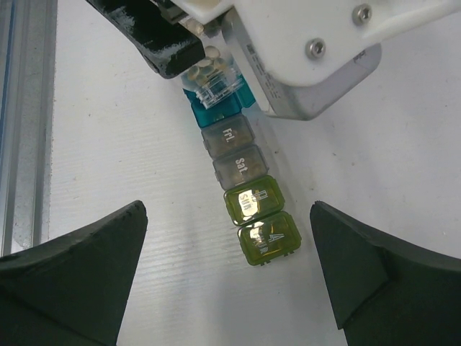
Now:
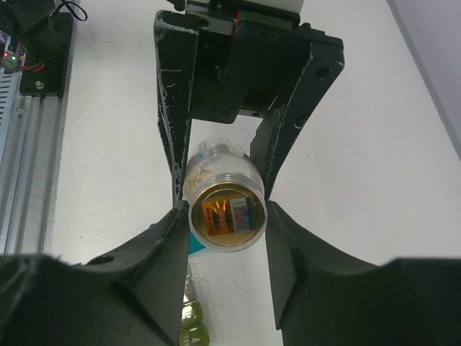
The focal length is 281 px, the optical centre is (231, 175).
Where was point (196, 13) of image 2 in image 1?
moved
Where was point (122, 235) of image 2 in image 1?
[145, 105]
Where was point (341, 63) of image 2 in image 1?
moved
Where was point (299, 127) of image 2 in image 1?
moved
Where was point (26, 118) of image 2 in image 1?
out of view
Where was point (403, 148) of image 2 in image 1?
out of view
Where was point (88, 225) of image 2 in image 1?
[98, 99]
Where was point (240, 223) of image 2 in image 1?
moved
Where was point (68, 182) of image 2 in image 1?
[68, 50]
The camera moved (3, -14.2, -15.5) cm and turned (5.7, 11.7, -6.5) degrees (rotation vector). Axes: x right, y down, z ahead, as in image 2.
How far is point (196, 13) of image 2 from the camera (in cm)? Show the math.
In image 1: it moved, so can't triangulate
Depth ≈ 14.4 cm
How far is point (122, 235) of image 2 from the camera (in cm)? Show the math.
In image 1: (145, 105)
Lens distortion: small
Without the rotation = (145, 105) rotated by (-5.7, -11.7, 6.5) degrees = (88, 116)
Shift in y = 116 - 235 = -119 px
Pixels from centre = 116 - 175 = -59 px
Depth = (focal length · move down - pixels from centre · move ahead) / shift = (281 · (-14.2) - (-59) · (-15.5)) / (-119) = (-3990.2 - 914.5) / (-119) = -4904.7 / (-119) = 41.2 cm
